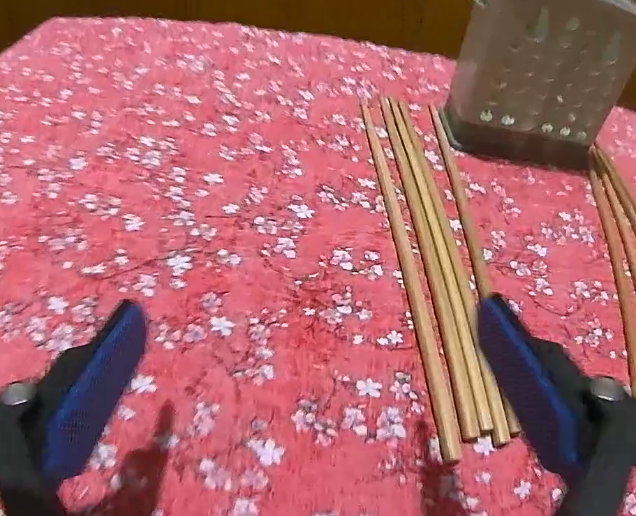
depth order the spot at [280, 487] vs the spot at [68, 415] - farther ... The spot at [280, 487]
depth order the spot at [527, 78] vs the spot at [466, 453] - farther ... The spot at [527, 78]
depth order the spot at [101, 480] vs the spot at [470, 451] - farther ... The spot at [470, 451]
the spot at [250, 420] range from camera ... 0.159 metres
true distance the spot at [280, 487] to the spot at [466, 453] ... 0.075 metres
